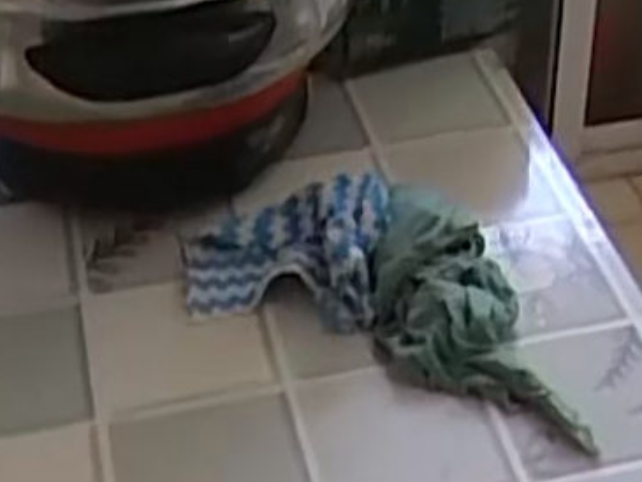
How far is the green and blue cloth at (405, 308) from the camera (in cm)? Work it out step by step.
Endpoints: (186, 285), (592, 430)
Physical size ≈ 24.5 cm
Size in pixels = √((592 - 186)² + (430 - 285)²) = 431 px
Focal length ≈ 1280 px
Distance from the camera = focal length · physical size / size in pixels = 1280 · 24.5 / 431 = 72.8 cm
